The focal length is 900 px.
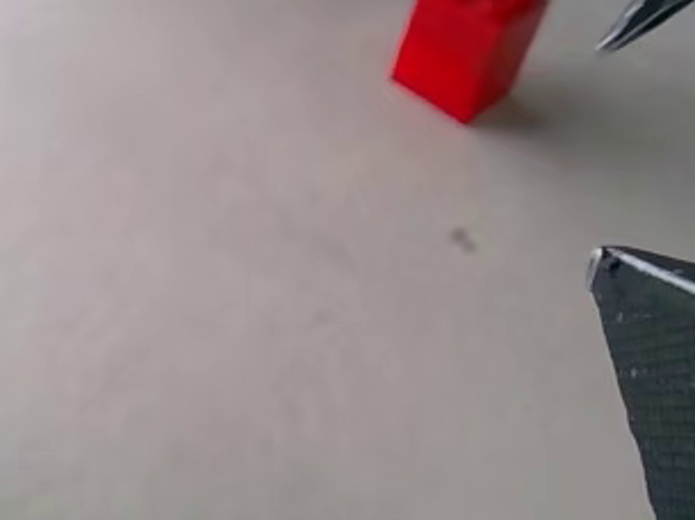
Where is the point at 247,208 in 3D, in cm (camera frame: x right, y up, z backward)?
(-2.9, 1.5, -25.6)

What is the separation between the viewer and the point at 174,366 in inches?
8.39

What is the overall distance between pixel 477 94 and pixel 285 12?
8.1 centimetres

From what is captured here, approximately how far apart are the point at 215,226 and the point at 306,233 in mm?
26

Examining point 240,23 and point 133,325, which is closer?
point 133,325

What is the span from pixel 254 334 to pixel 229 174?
2.39 inches

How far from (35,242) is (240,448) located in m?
0.081

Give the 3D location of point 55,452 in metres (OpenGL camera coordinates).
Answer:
(-0.064, -0.042, -0.190)

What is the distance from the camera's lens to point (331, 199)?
265 mm

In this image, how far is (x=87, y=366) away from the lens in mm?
208

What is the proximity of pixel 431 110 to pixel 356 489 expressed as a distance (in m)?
0.145

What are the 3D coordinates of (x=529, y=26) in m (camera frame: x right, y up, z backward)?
(0.056, 0.073, -0.292)

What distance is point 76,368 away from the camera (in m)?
0.207

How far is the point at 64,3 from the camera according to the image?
31.1 centimetres

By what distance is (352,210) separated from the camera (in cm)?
26.3

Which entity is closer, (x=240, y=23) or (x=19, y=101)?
(x=19, y=101)

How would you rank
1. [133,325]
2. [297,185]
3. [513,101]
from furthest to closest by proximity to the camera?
[513,101] → [297,185] → [133,325]

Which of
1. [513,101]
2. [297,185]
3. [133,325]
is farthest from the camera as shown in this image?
[513,101]

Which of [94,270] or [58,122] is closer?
[94,270]

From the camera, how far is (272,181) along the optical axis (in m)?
0.266

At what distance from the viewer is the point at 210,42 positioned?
1.015ft

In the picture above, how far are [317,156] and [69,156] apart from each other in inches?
2.96

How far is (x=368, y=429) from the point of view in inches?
8.35
